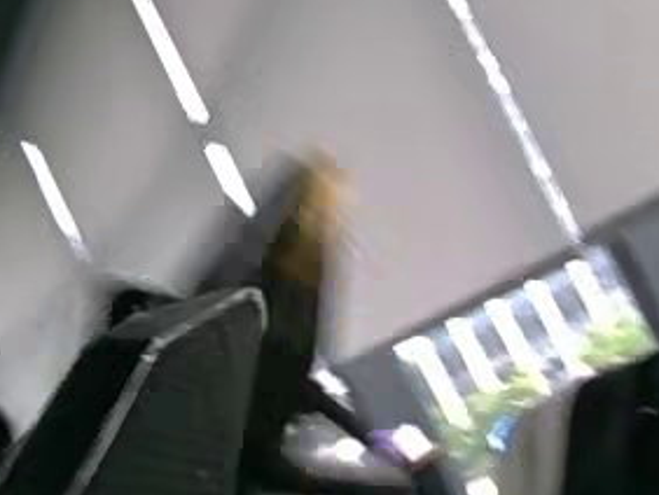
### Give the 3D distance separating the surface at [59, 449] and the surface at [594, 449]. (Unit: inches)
37.2 inches

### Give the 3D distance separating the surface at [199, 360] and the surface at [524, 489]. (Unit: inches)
38.5 inches

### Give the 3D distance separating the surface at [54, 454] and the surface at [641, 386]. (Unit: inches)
37.0 inches

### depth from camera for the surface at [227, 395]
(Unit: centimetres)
9.5 centimetres

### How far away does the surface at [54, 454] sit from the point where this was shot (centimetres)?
7.1 centimetres

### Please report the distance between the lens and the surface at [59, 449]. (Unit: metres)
0.071 metres

